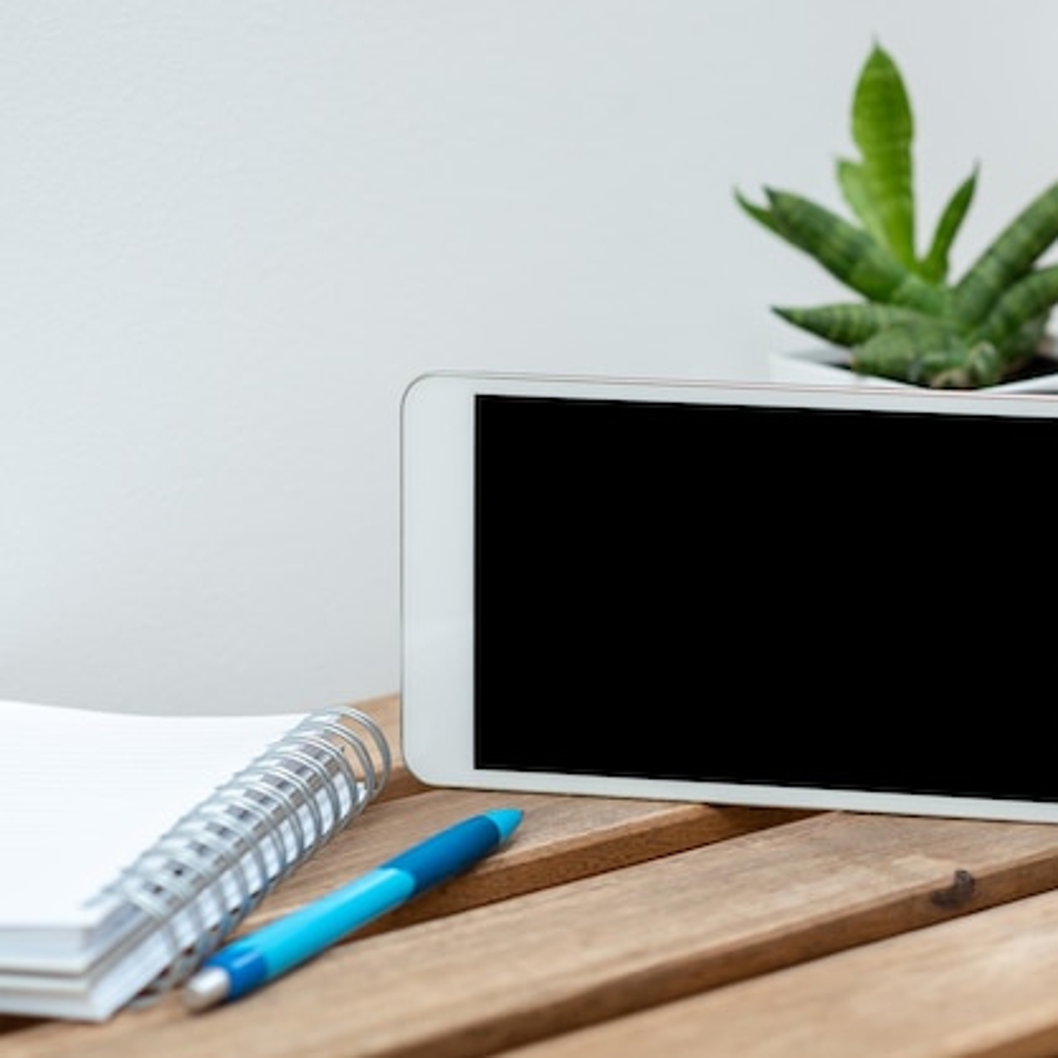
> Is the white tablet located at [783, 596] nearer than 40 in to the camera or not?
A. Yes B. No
A
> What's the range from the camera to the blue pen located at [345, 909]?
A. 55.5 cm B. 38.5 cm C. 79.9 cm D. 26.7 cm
C
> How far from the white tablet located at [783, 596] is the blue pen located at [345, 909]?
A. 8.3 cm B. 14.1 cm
B
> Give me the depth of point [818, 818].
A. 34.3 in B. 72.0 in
A
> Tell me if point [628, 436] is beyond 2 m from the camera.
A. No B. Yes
A
